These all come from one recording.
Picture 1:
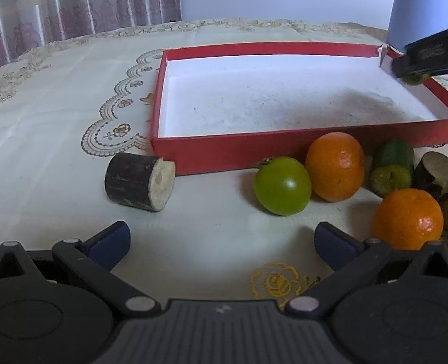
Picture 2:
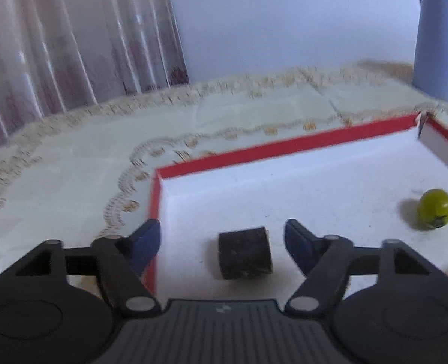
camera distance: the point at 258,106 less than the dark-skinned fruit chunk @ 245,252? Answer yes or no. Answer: No.
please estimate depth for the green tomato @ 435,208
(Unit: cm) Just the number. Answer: 17.4
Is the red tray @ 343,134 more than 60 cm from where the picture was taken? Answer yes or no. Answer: No.
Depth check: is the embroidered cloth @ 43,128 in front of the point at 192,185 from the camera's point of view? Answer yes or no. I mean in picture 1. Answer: No.
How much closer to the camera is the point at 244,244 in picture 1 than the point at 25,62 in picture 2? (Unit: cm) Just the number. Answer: 43.7
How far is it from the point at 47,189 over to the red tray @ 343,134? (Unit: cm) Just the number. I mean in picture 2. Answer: 36.9
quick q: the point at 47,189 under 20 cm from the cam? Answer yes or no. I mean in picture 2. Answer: No.
